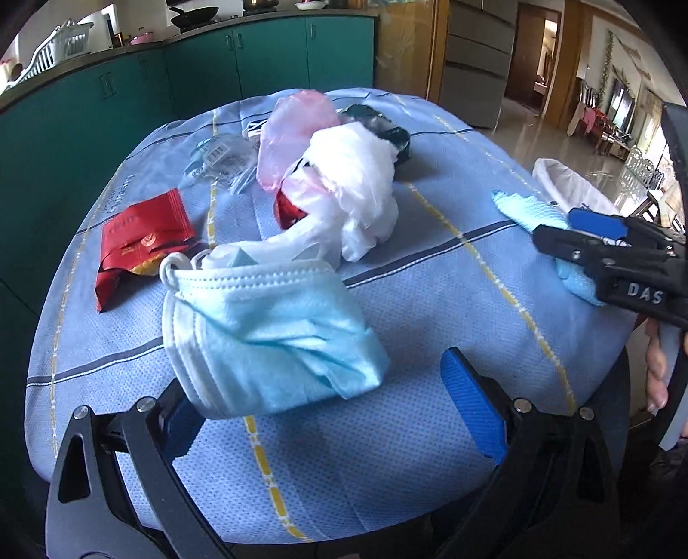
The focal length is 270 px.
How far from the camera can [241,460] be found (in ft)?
0.296

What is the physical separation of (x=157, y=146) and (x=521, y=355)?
47.1 centimetres

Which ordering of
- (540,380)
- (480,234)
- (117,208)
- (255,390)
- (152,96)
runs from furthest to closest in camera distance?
(152,96)
(117,208)
(480,234)
(540,380)
(255,390)

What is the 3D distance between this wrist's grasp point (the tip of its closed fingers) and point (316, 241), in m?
0.054

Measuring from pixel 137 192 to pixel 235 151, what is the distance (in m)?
0.134

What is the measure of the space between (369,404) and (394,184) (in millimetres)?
170

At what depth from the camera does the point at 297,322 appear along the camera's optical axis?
8.6cm

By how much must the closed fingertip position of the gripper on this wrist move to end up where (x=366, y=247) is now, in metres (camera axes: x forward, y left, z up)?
(0.010, -0.018, 0.050)

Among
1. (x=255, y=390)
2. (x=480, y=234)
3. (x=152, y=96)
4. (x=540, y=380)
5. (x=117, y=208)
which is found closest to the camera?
(x=255, y=390)

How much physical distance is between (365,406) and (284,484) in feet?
0.166

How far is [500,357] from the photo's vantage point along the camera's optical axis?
0.379ft

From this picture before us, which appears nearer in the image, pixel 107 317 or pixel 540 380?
pixel 540 380

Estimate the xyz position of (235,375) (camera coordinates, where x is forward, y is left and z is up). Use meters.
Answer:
(0.080, 0.033, -0.033)

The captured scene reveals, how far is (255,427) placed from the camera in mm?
100

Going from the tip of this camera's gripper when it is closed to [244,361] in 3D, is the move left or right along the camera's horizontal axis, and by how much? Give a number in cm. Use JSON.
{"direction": "left", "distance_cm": 2.9}

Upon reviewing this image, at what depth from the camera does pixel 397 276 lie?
149 mm

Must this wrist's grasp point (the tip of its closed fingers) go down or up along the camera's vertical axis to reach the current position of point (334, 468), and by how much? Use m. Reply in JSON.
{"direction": "down", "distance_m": 0.046}

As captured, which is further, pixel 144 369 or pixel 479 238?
pixel 479 238

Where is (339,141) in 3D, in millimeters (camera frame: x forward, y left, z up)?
(123, -3, 69)

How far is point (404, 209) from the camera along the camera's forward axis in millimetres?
186

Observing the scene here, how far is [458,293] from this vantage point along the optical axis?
0.140 metres

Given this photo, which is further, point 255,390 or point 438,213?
point 438,213

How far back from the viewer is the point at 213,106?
1267 mm

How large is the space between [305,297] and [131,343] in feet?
0.408

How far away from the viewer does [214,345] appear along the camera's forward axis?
0.077 m

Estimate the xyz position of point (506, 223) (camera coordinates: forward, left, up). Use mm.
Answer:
(180, -142, 44)

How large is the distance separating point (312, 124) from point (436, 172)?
0.126 meters
